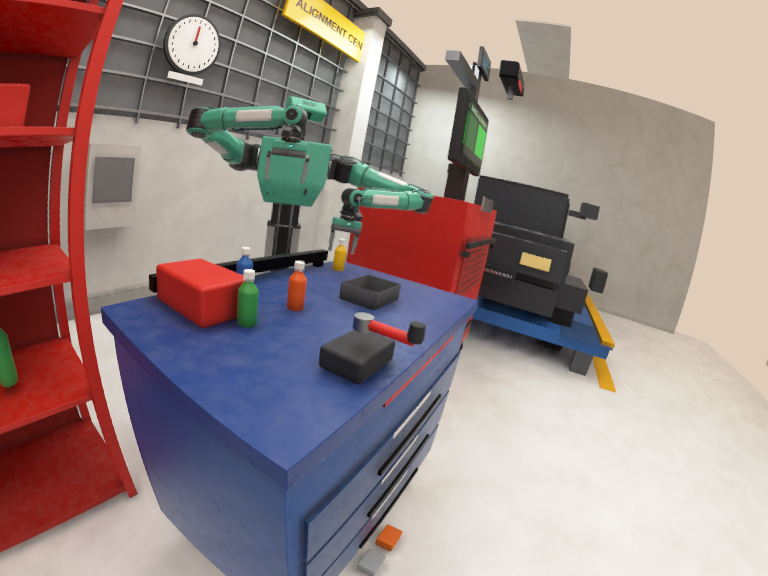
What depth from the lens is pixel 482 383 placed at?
2.434m

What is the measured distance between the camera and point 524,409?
2.138 metres

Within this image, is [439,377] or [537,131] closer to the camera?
[439,377]

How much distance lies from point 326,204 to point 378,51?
7.978ft

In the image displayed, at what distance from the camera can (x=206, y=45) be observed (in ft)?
7.129

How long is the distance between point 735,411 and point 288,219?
468.0 cm

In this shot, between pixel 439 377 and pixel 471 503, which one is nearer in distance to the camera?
pixel 439 377

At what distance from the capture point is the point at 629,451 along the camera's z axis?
66.32 inches

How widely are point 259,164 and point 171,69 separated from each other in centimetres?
208.9

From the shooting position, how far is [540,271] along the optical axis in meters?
2.700

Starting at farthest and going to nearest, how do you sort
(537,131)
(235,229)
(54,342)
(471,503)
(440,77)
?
(440,77), (537,131), (235,229), (471,503), (54,342)

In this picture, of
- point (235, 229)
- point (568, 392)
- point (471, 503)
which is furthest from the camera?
point (235, 229)

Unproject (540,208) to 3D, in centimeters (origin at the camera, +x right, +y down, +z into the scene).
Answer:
(182.2, -92.6, 363.1)

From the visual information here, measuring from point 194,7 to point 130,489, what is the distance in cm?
364.4

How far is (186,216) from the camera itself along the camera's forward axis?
287.7cm

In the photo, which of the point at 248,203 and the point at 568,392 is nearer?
the point at 568,392

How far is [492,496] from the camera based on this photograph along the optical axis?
135.3 cm

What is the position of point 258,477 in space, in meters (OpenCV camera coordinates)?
(-0.179, 0.270, 0.414)

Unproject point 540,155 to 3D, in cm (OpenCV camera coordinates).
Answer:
(289.2, -244.8, 555.2)

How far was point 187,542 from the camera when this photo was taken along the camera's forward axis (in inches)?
33.24

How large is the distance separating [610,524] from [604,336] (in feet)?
6.454

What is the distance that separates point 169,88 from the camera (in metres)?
2.260

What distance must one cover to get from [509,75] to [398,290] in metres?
3.321
